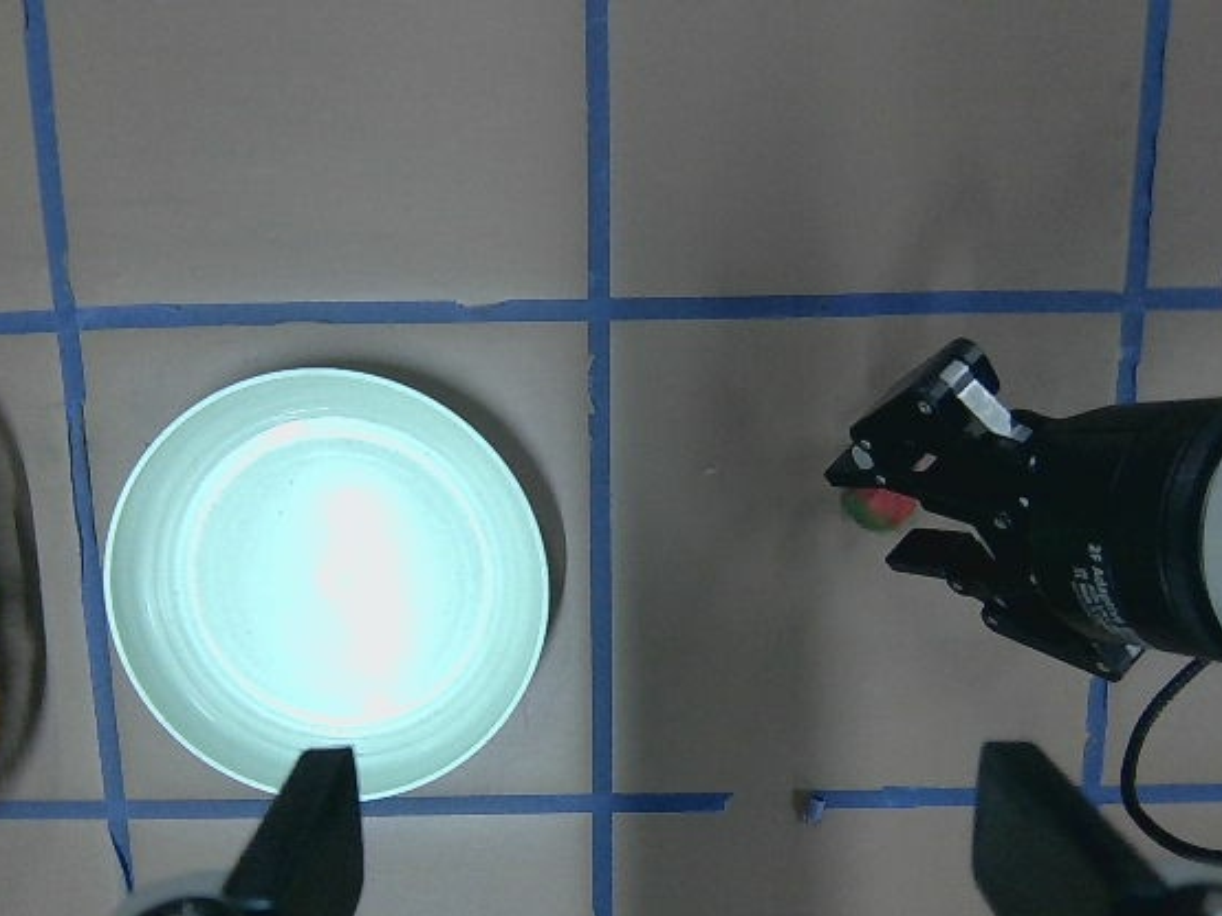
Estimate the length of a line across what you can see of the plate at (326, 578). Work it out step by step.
Actual size ≈ 19.7 cm
Edges: (106, 583), (547, 583)
Size in the image = 547 - 106 = 441 px
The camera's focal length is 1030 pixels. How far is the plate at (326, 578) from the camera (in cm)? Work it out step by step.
Depth = focal length × actual size / size in the image = 1030 × 19.7 / 441 = 46.0 cm
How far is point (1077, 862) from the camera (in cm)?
11.4
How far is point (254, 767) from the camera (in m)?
0.48
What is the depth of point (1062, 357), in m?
0.46
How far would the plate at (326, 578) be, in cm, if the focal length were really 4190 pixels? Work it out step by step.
Depth = focal length × actual size / size in the image = 4190 × 19.7 / 441 = 187.2 cm
